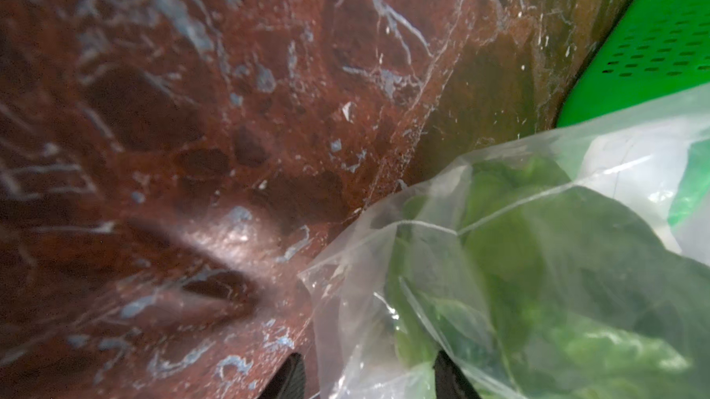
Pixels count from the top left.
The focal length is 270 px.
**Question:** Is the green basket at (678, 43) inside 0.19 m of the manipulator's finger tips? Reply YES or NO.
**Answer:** NO

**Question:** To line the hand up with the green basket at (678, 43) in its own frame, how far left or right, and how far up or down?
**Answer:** right: 0.203 m / up: 0.103 m

